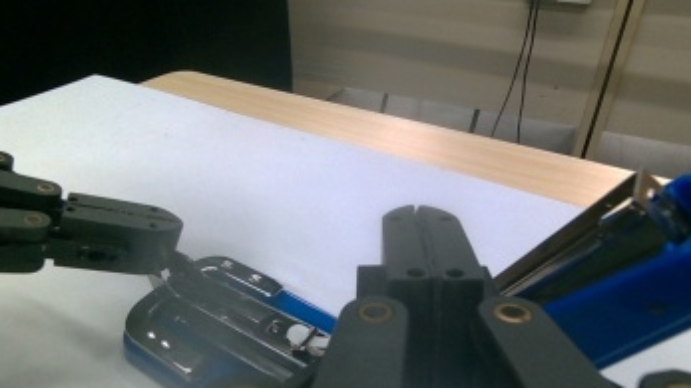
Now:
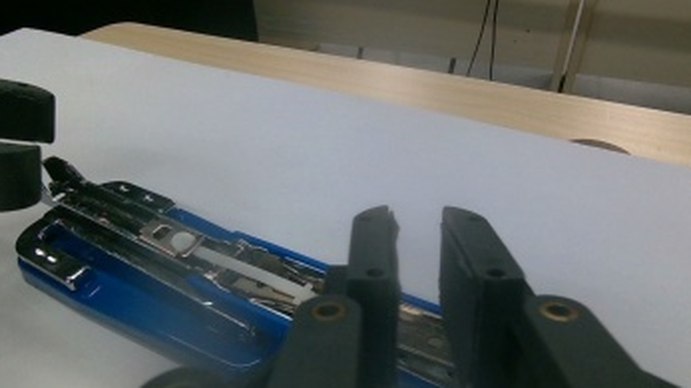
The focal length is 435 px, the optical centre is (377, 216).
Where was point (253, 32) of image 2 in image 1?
[288, 80]
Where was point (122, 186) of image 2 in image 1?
[225, 262]
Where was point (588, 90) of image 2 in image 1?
[611, 147]
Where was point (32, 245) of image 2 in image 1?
[143, 326]
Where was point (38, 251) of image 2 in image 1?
[151, 334]
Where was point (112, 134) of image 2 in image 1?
[195, 195]
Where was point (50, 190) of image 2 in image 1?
[166, 270]
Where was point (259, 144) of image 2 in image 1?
[347, 216]
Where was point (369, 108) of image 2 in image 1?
[452, 182]
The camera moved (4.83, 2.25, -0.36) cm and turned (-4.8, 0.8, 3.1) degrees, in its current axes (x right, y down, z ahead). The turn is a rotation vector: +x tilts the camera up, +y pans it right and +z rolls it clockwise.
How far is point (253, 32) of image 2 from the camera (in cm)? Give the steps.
Same point in image 1: (288, 80)
Lens distortion: small
With the camera's turn undone = (288, 80) rotated by (4.8, -0.8, -3.1) degrees = (270, 44)
Disparity in x = 270 - 253 = 17 px
Pixels from centre = 270 - 377 = -107 px
Depth = (focal length · move right - pixels from centre · move ahead) / disparity = (435 · 4.83 - (-107) · (-0.36)) / 17 = (2101.05 - 38.52) / 17 = 2062.53 / 17 = 121.3 cm
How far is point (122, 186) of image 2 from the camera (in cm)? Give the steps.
Same point in image 1: (225, 262)
Lens distortion: small
With the camera's turn undone = (225, 262) rotated by (4.8, -0.8, -3.1) degrees = (221, 234)
Disparity in x = 221 - 122 = 99 px
Pixels from centre = 221 - 377 = -156 px
Depth = (focal length · move right - pixels from centre · move ahead) / disparity = (435 · 4.83 - (-156) · (-0.36)) / 99 = (2101.05 - 56.16) / 99 = 2044.89 / 99 = 20.7 cm
